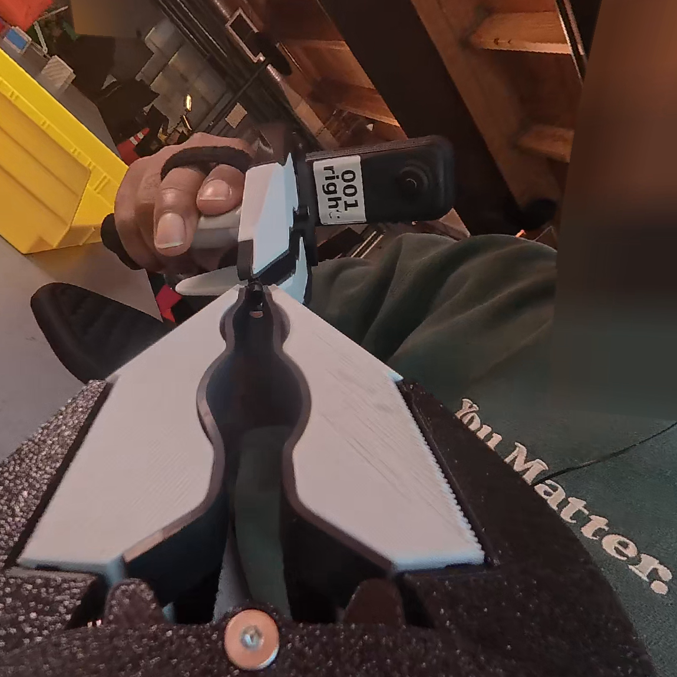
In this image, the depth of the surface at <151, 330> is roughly 17.5 inches.
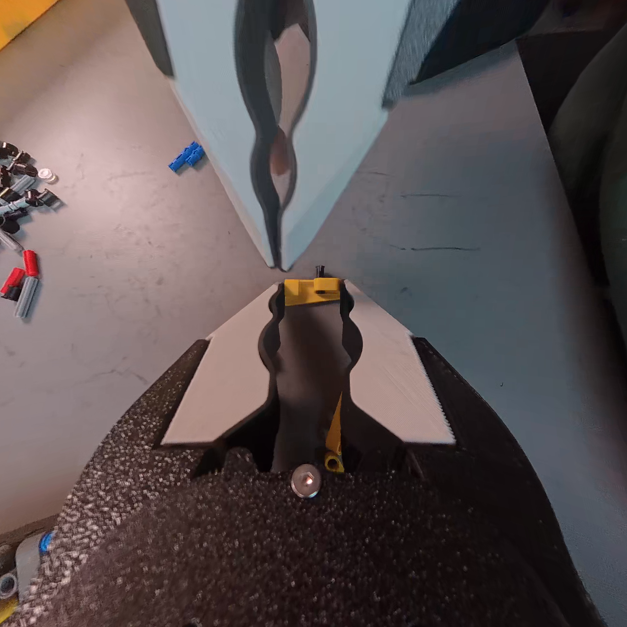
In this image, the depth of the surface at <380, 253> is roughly 6.3 inches.
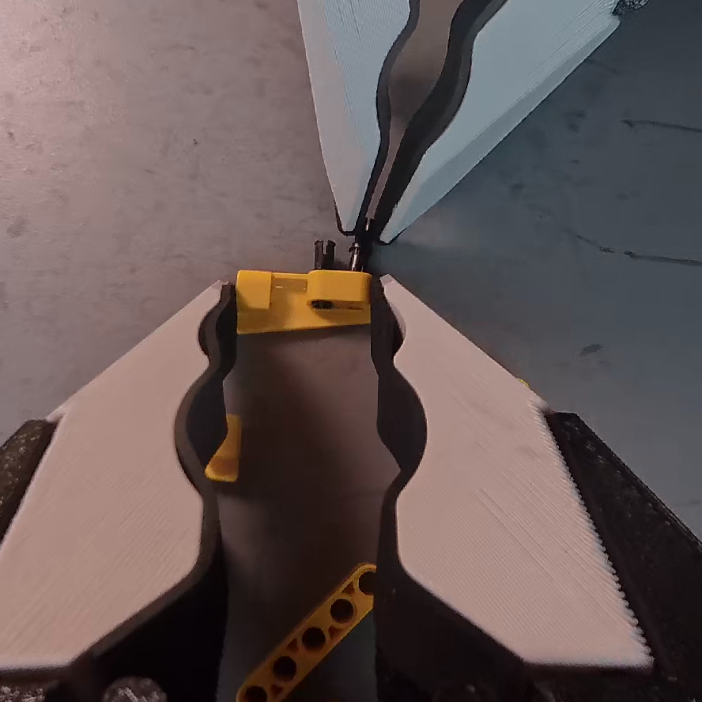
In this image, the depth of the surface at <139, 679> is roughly 2.5 inches.
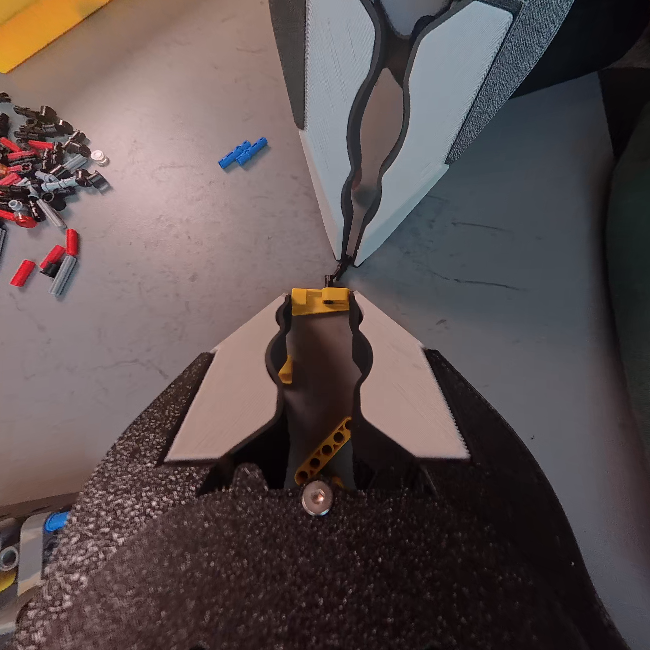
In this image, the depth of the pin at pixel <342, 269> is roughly 6.2 inches.
